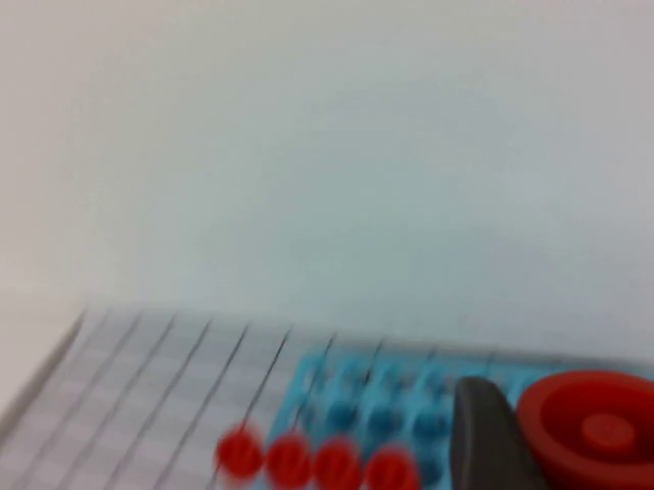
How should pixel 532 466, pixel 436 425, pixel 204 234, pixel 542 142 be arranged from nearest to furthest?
pixel 532 466 → pixel 542 142 → pixel 436 425 → pixel 204 234

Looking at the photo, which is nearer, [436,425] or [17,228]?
[436,425]

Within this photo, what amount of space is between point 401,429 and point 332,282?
136mm

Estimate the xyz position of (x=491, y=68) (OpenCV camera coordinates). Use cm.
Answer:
(8.5, -9.1, 30.8)

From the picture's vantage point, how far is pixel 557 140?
0.320m

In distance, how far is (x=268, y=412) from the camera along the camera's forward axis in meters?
0.490

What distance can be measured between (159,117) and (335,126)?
14.0 cm

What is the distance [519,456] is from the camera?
84 mm

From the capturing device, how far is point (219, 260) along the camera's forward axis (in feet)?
1.738

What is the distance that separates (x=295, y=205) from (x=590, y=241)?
0.652 feet

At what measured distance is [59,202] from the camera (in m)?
0.565

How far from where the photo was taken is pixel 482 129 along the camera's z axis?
0.335 m

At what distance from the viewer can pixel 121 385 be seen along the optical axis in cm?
57.5

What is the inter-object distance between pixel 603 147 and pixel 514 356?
0.186 metres

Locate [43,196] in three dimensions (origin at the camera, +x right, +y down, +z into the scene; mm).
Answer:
(-251, -52, 568)

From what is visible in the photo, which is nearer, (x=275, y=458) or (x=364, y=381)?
(x=275, y=458)

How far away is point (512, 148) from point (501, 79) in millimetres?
42

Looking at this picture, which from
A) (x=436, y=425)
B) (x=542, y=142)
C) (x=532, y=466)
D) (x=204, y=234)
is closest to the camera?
(x=532, y=466)

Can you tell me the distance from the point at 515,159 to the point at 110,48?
26.5cm

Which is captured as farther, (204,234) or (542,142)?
(204,234)

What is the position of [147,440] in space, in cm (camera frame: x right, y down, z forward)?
(-14.3, 15.8, 52.1)

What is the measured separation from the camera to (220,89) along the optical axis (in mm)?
401

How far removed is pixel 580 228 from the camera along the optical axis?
35.0cm
